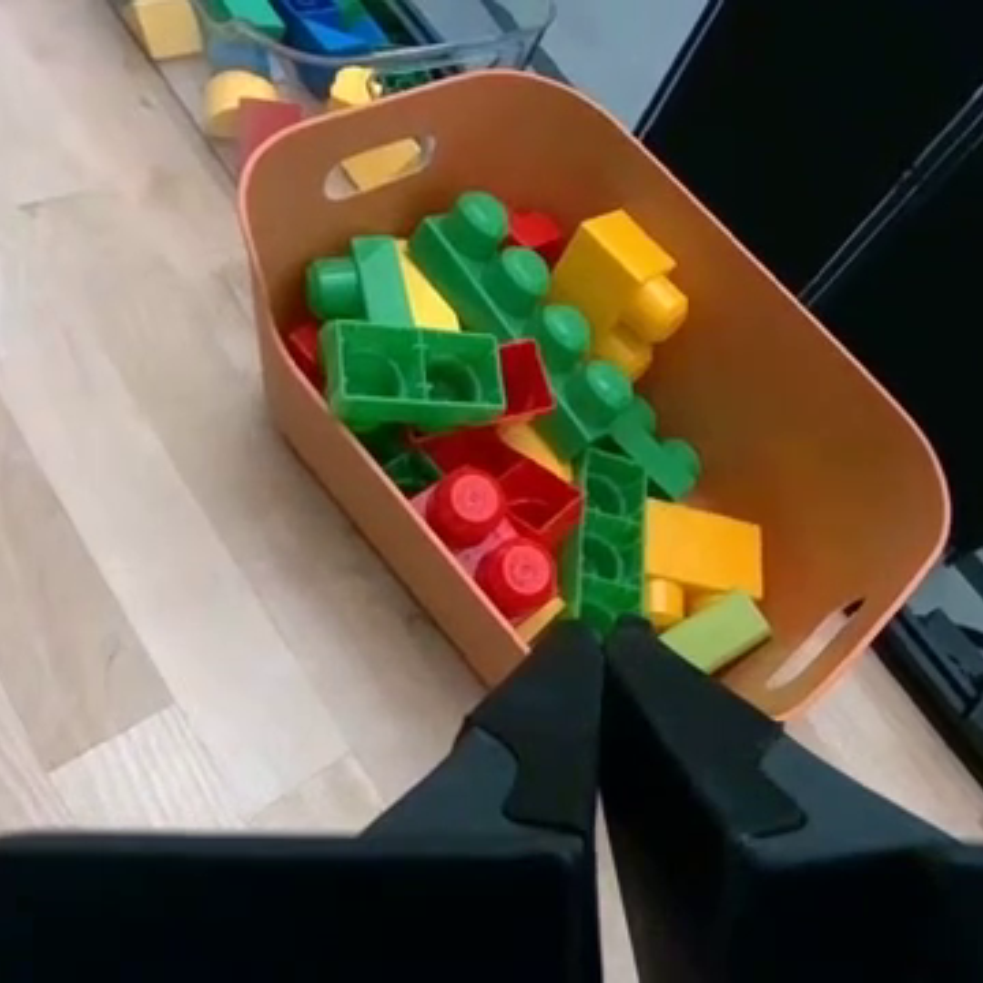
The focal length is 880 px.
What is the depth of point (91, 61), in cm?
47.3
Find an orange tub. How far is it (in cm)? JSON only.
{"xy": [820, 465], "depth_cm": 38.9}
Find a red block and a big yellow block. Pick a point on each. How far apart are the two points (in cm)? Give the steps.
Red block: at (522, 359), depth ≈ 37.1 cm
Big yellow block: at (705, 547), depth ≈ 40.4 cm
Gap in the image plane ≈ 11.7 cm
Depth gap = 40.4 - 37.1 = 3.3 cm
Distance = sqrt(gap in the image plane^2 + depth gap^2) = sqrt(11.7^2 + 3.3^2) = 12.2 cm
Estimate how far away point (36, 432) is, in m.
0.366
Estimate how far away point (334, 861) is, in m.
0.034
